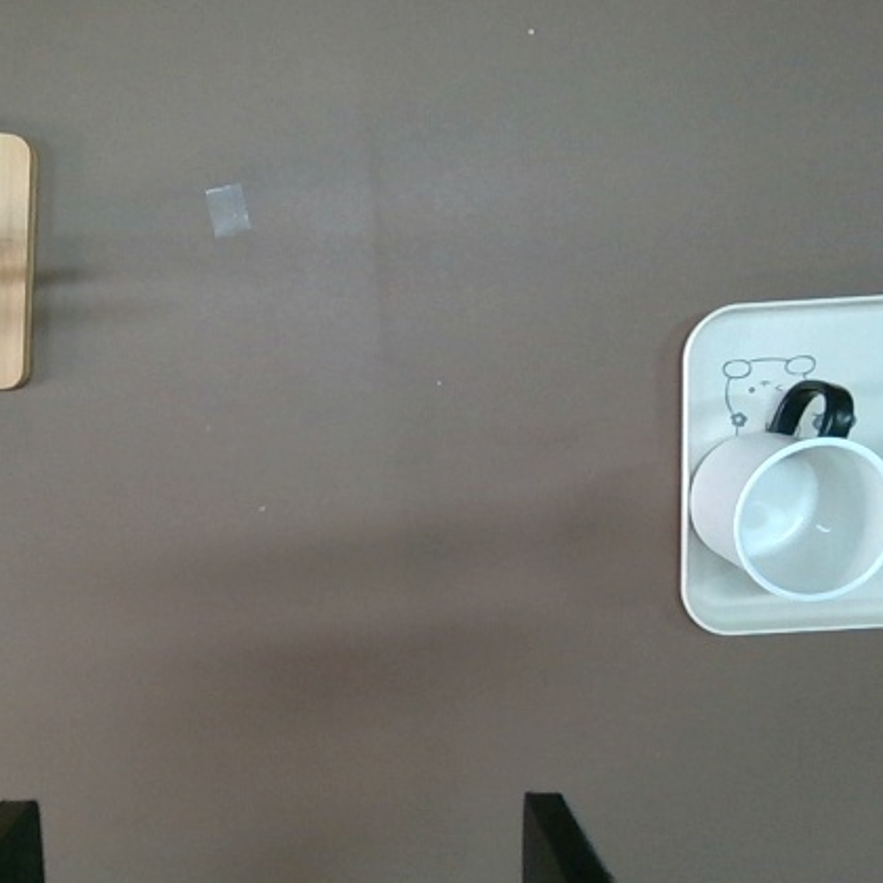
Operator: For alignment with the black handle at (x=839, y=408), how should the TCP move across and up or down in its own frame? [inches]
Robot: Correction is 11.6in to the right and 3.6in up.
Operator: How far must you still advance to be level with the black handle at (x=839, y=408)? [inches]
Robot: 12.0in ahead.
